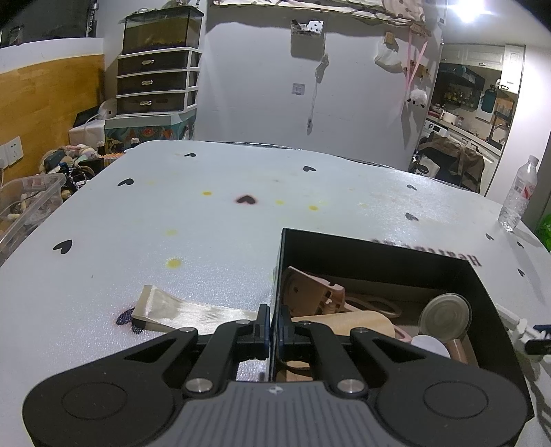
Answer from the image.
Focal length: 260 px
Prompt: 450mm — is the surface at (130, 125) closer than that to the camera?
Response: no

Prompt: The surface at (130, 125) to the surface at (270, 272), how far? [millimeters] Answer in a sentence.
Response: It's about 953mm.

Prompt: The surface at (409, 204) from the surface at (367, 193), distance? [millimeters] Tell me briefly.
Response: Around 93mm.

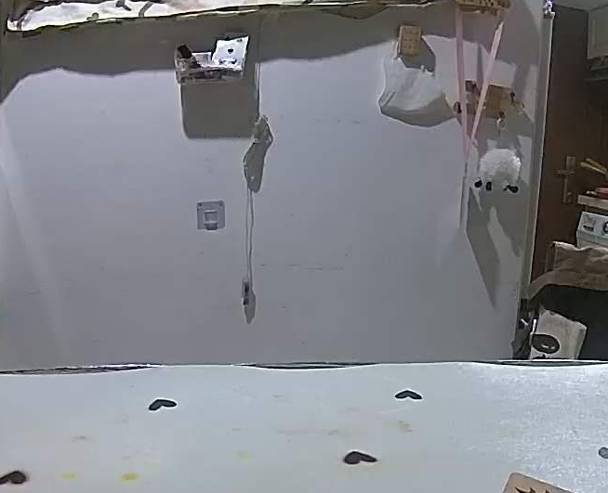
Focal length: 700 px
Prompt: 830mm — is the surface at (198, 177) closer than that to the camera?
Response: no

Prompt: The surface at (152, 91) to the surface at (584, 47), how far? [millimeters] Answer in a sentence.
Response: It's about 2873mm.

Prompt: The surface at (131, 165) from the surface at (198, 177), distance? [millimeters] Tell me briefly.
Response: Around 140mm.

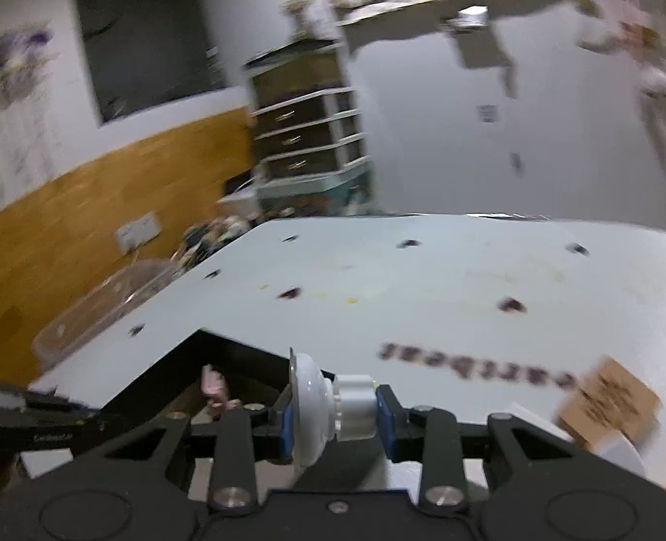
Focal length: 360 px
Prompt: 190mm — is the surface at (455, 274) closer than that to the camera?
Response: no

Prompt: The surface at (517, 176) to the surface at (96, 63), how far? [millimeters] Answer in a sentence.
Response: It's about 1550mm.

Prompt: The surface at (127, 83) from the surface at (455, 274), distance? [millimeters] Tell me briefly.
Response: Around 1365mm.

